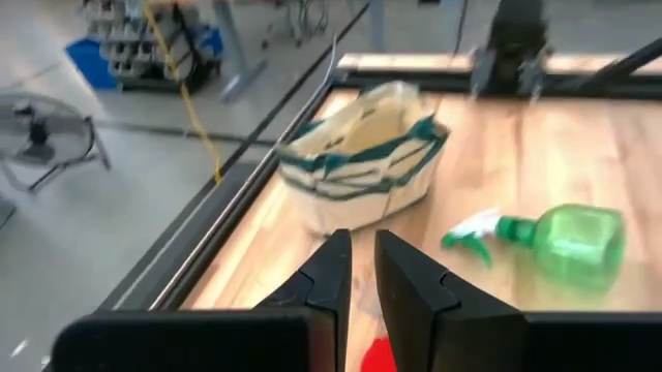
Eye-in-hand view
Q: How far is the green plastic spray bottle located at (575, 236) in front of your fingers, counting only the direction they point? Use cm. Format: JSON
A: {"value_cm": 21}
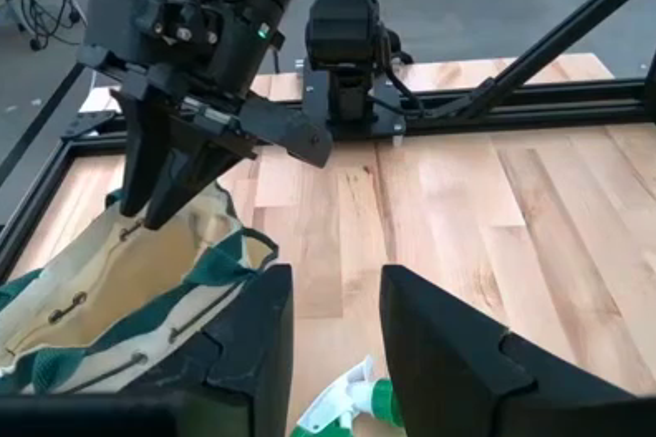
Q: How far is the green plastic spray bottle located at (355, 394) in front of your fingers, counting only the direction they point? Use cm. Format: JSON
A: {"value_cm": 22}
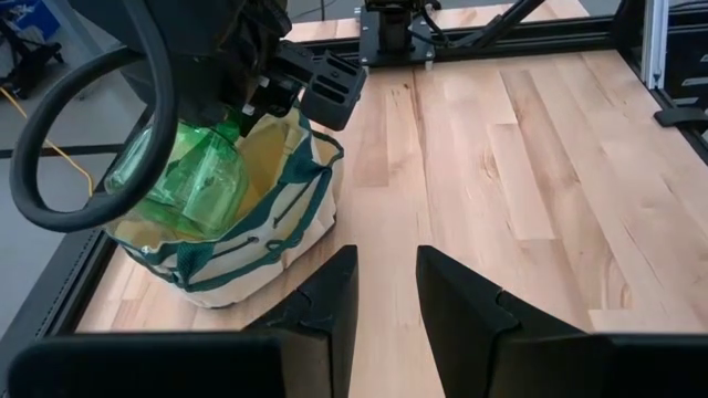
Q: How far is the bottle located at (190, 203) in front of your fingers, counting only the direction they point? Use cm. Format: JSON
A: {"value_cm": 18}
